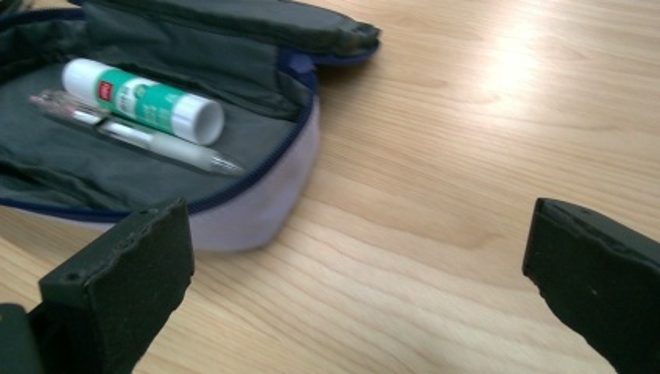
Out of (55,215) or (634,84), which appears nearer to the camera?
(55,215)

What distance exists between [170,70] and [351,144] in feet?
0.420

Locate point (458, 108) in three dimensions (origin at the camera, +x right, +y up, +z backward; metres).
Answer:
(0.080, 0.048, -0.209)

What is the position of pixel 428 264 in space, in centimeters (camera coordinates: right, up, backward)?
(4.6, -3.6, -15.6)

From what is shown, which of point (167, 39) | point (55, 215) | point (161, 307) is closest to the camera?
point (161, 307)

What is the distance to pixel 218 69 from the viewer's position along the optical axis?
20.4 centimetres

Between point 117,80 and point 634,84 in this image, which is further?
point 634,84

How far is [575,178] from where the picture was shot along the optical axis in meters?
0.177

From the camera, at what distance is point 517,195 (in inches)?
6.84

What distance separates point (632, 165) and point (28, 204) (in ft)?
0.954

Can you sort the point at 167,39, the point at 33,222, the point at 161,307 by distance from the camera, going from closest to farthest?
the point at 161,307 → the point at 33,222 → the point at 167,39

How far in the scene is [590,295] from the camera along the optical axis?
67mm

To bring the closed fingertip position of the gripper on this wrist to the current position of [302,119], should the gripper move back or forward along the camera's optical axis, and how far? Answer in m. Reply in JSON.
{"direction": "forward", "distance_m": 0.041}

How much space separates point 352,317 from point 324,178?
0.240 ft

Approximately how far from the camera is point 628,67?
0.728ft

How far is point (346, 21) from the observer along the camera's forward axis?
223 mm

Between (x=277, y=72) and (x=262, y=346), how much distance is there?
5.45 inches

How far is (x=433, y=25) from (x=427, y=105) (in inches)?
3.42

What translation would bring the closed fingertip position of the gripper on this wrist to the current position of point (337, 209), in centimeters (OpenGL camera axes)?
(-0.5, -0.5, -6.1)

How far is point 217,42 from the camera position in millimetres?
192

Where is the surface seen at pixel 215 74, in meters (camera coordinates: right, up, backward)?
(-0.070, 0.069, -0.208)

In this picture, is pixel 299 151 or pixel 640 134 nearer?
pixel 299 151

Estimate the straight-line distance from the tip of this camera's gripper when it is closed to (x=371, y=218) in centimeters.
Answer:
6.0

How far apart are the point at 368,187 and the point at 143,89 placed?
0.132 m

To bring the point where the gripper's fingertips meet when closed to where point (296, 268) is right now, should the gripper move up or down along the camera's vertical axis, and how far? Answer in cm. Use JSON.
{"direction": "down", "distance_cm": 3.2}

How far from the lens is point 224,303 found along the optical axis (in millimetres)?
151

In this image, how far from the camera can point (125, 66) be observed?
0.736 ft
